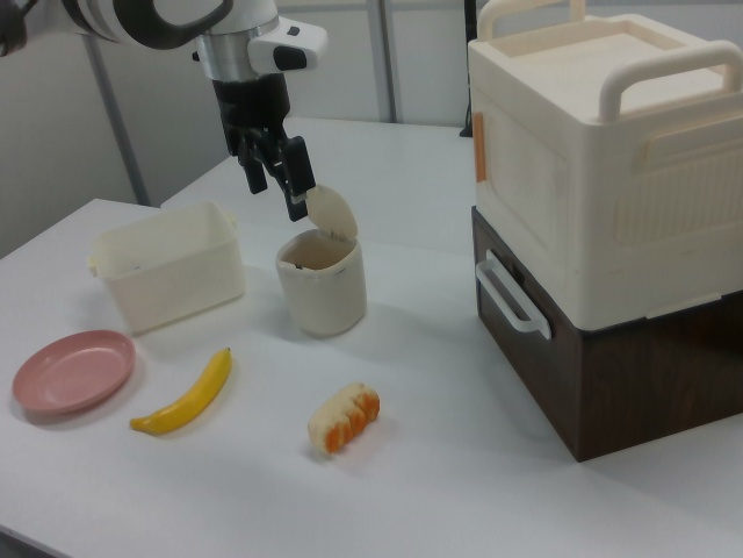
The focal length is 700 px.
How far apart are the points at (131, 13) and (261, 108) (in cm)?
17.2
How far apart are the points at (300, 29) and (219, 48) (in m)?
0.09
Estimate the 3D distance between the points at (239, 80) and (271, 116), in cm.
4.8
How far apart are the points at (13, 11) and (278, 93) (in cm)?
25.0
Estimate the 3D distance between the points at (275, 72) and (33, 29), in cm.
23.0
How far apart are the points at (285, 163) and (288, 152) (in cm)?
1.3
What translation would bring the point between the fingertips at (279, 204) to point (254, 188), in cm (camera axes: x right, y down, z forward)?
-3.3, -2.1, 2.2
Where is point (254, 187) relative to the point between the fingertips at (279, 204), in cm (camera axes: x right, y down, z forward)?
-3.3, -2.2, 2.2
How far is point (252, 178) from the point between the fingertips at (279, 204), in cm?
4.9
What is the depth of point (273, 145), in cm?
75.3
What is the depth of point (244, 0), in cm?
66.5
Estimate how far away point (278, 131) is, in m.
0.75
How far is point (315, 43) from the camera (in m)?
0.69
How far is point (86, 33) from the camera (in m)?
0.67
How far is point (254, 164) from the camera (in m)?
0.85
